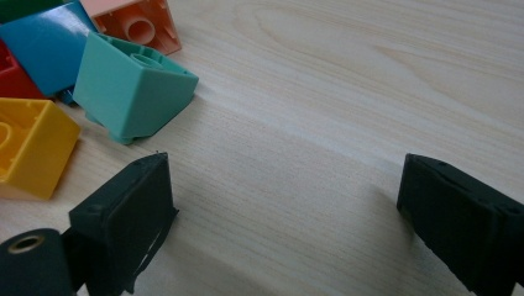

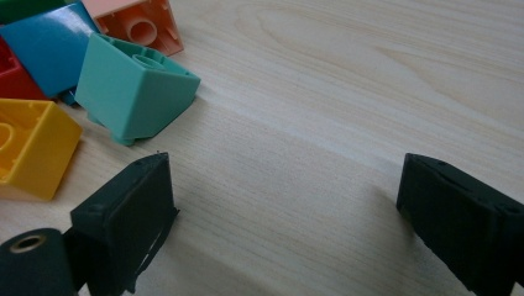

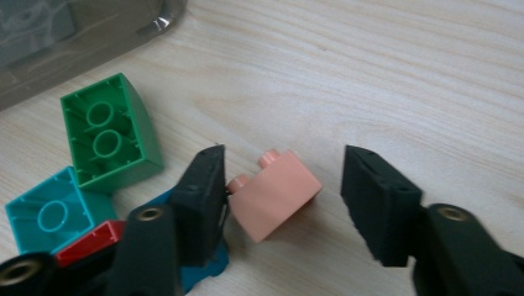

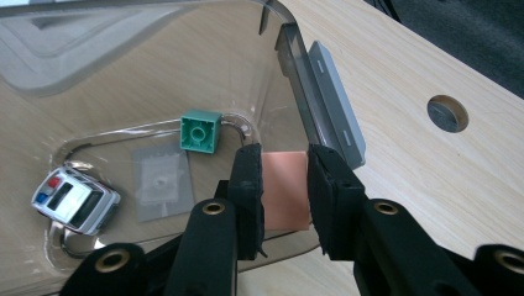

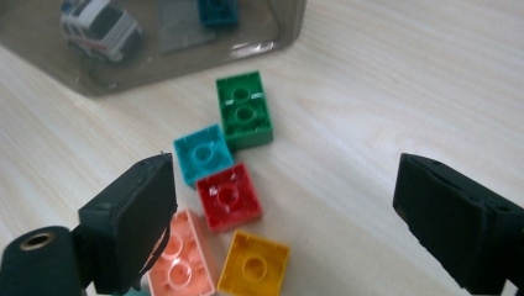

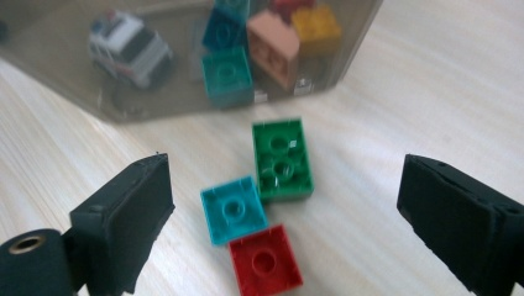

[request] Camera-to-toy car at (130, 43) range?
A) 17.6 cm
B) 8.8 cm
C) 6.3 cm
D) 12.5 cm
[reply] D
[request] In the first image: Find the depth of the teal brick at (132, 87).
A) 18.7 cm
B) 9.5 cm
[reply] B
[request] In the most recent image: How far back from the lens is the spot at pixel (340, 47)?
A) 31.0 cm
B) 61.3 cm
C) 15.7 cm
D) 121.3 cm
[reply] C
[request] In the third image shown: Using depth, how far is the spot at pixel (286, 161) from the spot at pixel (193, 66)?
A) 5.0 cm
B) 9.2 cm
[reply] B
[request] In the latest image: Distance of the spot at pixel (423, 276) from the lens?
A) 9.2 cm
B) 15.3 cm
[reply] B
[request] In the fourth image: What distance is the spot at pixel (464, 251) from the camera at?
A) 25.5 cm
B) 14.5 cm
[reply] A
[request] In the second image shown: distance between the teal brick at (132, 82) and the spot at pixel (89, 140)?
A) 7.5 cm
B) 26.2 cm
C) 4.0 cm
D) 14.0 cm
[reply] C
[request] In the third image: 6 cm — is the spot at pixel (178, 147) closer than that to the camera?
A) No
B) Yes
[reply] A
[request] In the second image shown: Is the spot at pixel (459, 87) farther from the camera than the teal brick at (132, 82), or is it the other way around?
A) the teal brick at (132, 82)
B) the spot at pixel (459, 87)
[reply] B
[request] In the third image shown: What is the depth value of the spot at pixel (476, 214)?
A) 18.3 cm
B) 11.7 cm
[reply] B
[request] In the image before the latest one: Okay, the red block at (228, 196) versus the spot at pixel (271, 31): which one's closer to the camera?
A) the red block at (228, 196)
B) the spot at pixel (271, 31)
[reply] A
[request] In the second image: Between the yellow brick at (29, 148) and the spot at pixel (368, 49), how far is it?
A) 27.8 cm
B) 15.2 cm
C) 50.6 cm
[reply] B
